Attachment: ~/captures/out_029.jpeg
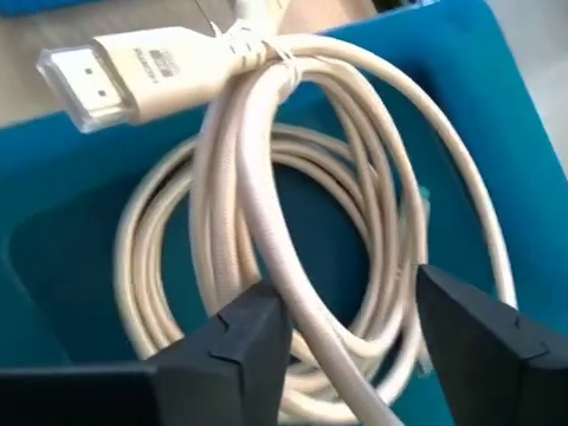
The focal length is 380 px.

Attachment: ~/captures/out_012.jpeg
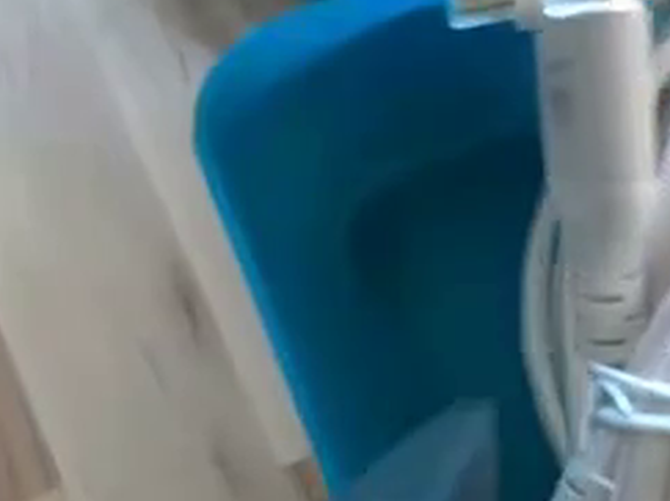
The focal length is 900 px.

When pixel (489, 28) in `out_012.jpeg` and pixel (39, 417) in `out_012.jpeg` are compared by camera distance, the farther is pixel (39, 417) in `out_012.jpeg`.
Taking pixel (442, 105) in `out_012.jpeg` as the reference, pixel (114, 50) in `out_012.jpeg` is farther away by 51 mm.
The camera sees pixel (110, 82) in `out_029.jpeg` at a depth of 82 mm.
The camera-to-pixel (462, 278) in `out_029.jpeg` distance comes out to 238 mm.
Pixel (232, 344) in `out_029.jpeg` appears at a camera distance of 64 mm.
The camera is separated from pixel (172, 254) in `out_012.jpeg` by 220 mm.
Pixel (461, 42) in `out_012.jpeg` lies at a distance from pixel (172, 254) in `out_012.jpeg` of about 89 mm.
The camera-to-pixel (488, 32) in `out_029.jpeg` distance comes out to 183 mm.
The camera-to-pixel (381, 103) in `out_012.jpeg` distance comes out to 176 mm.
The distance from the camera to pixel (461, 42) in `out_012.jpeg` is 167 mm.
